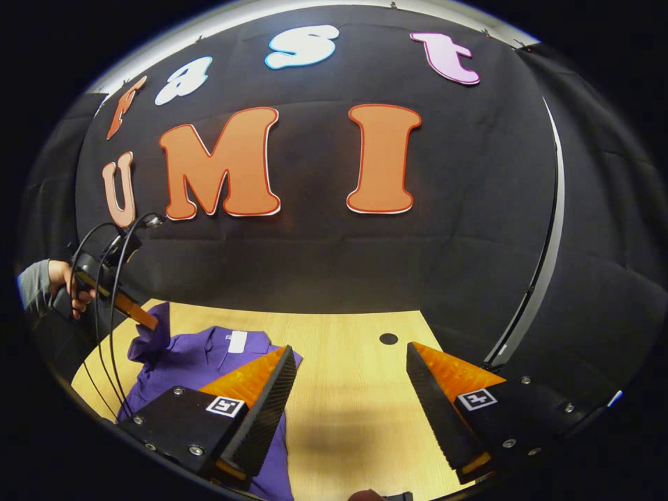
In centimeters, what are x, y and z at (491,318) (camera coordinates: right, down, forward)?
(55.4, 26.8, 61.3)

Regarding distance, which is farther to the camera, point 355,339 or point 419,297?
point 419,297

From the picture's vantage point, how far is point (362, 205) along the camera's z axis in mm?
509

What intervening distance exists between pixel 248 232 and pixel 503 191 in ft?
2.288

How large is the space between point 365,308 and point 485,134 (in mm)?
695

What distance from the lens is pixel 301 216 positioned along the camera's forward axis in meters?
0.523

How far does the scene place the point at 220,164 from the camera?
1.441 ft

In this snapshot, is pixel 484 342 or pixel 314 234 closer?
pixel 314 234

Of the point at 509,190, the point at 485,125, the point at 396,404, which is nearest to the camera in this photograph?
the point at 396,404

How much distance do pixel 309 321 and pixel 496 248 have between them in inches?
25.12

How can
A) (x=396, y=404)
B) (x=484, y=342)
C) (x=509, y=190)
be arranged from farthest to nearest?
(x=484, y=342) → (x=509, y=190) → (x=396, y=404)

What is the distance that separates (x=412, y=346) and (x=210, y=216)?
0.560 metres

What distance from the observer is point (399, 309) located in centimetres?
70.5

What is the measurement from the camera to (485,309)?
61.0cm

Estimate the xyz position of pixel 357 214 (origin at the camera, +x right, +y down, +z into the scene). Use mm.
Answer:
(55, -96, 522)

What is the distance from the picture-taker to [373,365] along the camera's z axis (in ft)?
1.591

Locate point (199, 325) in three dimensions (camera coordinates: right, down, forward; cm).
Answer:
(-45.8, 28.1, 61.9)

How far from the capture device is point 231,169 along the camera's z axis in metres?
0.448

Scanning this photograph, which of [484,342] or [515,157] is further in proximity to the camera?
[484,342]

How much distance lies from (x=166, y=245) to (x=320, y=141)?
567 millimetres

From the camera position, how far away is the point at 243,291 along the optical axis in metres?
0.667

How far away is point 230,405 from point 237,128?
542mm

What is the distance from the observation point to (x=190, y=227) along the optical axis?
1.738ft
